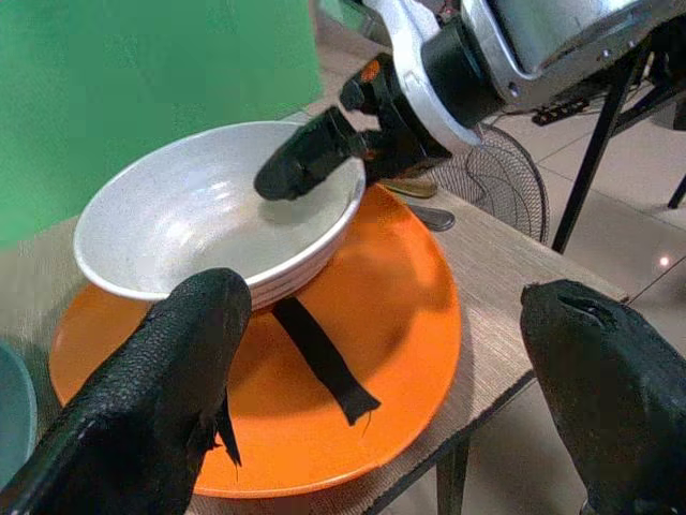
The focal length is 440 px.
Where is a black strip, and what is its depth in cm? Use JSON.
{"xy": [321, 359], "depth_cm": 24.1}
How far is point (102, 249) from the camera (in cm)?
24.5
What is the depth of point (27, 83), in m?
0.32
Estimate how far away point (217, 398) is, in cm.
8.0
